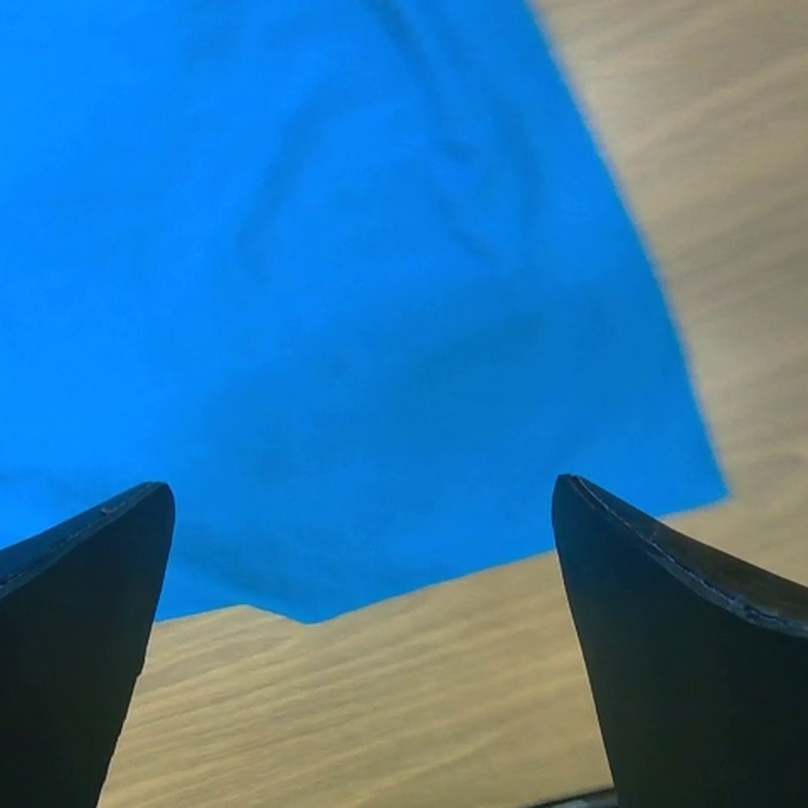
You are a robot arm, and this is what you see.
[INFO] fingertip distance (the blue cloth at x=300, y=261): 5.0 in
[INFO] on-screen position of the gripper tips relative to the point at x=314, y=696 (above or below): above
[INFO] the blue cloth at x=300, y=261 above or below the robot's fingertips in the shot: above
